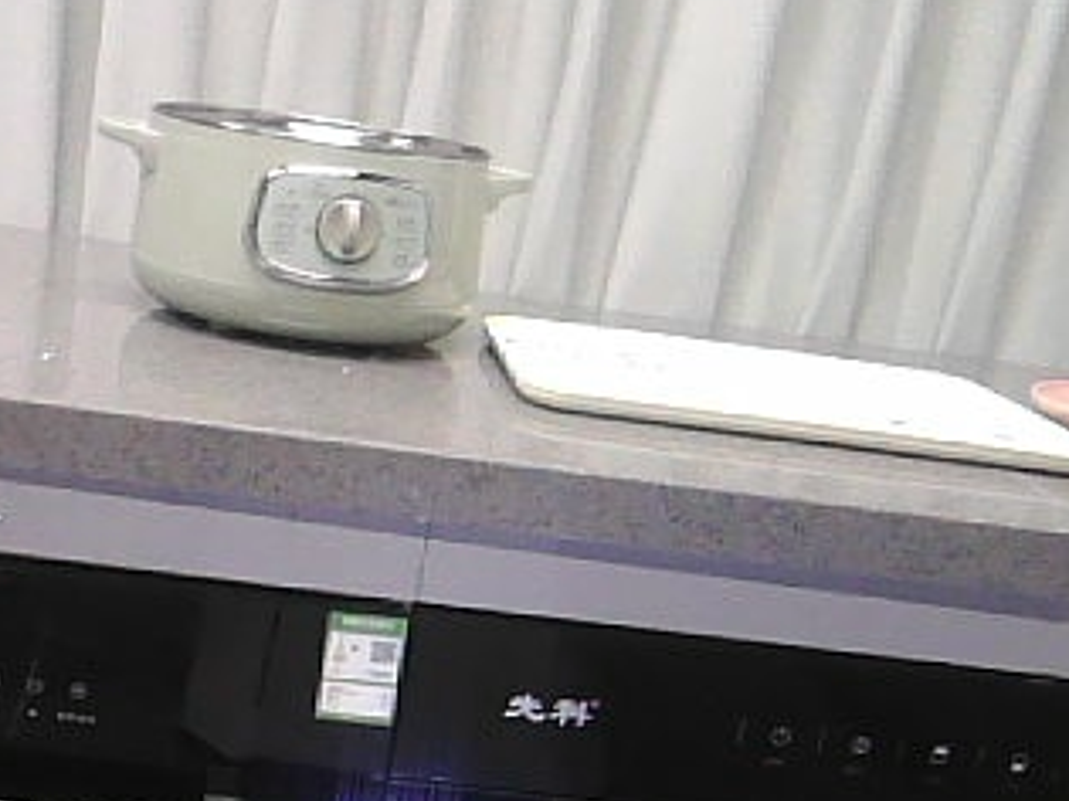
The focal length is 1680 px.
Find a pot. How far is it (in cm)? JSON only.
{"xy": [286, 225], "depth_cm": 106.0}
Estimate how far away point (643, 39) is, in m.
1.45
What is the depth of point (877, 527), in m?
0.91
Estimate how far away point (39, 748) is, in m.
0.96
